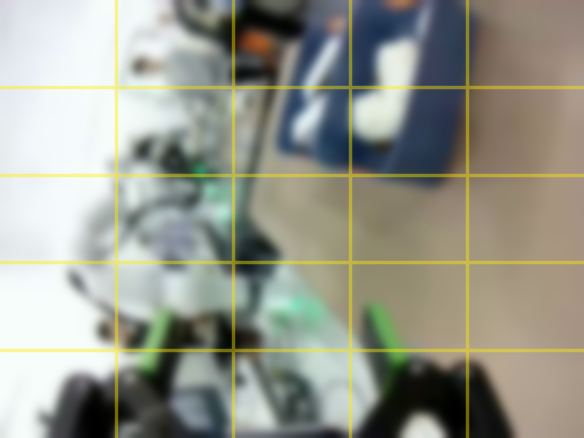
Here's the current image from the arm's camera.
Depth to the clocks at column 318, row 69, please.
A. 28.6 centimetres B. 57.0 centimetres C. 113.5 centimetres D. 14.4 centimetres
B. 57.0 centimetres
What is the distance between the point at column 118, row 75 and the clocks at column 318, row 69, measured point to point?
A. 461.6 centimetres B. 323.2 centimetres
A. 461.6 centimetres
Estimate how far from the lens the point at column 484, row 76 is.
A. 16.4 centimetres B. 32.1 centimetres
B. 32.1 centimetres
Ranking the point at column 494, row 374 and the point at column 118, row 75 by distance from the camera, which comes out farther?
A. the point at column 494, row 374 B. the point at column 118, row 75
B. the point at column 118, row 75
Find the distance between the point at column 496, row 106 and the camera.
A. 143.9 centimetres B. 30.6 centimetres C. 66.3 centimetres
B. 30.6 centimetres
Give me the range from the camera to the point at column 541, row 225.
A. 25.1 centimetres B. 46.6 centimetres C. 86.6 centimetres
A. 25.1 centimetres
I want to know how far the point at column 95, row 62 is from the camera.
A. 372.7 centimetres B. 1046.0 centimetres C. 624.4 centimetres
A. 372.7 centimetres
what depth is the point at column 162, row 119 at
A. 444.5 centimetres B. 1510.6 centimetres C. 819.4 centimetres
A. 444.5 centimetres
